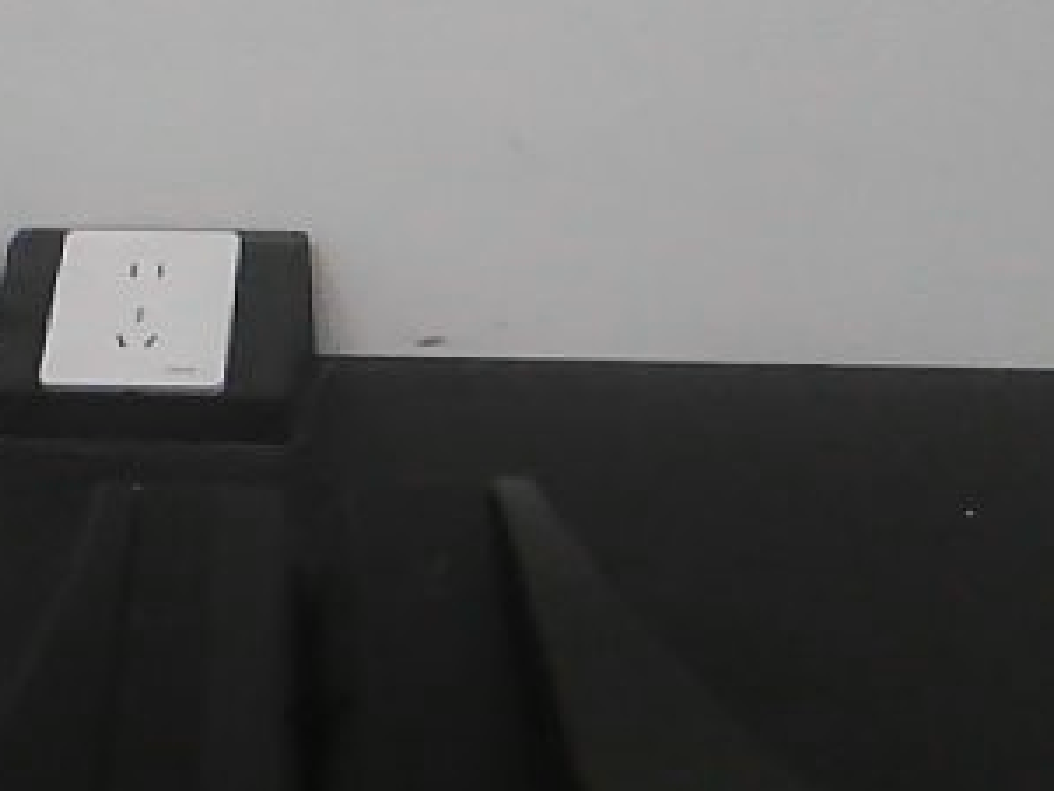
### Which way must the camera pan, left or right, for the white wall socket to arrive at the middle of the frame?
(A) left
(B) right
(A)

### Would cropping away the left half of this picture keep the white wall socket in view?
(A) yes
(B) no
(B)

